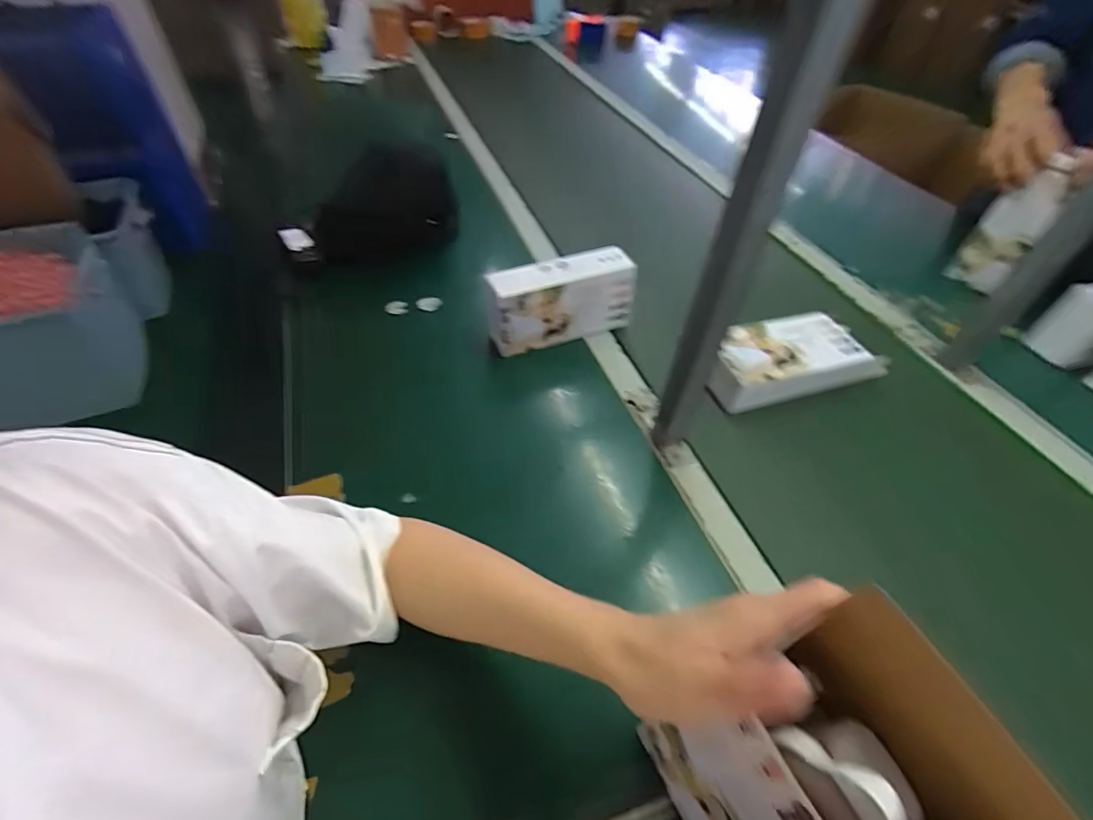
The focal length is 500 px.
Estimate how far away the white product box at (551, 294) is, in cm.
71.3
